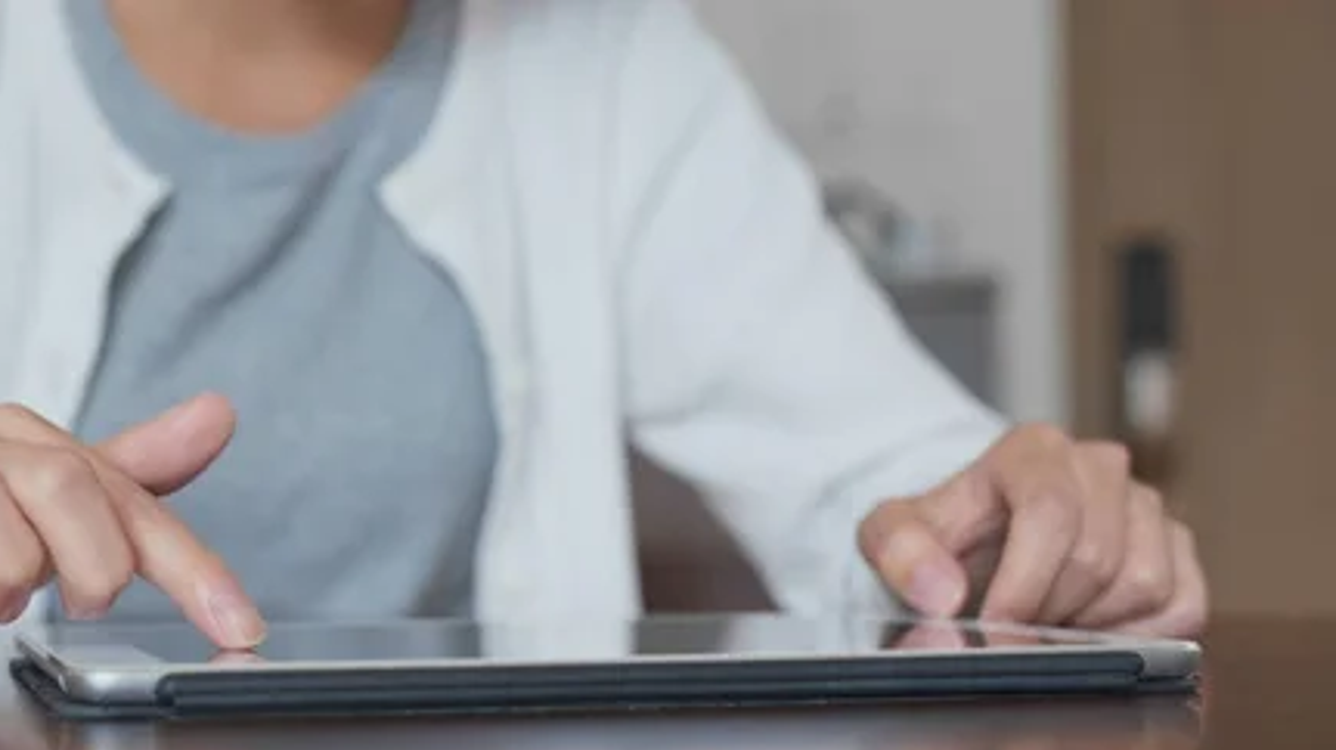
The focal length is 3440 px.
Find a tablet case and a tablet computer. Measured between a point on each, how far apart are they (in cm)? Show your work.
Tablet case: pixel (609, 689), depth ~ 70.8 cm
Tablet computer: pixel (581, 664), depth ~ 70.7 cm
Difference across the image ~ 0.8 cm
Depth difference = 70.8 - 70.7 = 0.1 cm
Distance = sqrt(difference across the image**2 + depth difference**2) = sqrt(0.8**2 + 0.1**2) = 0.8 cm
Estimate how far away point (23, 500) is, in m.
0.76
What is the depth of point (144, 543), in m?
0.77
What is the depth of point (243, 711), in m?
0.70
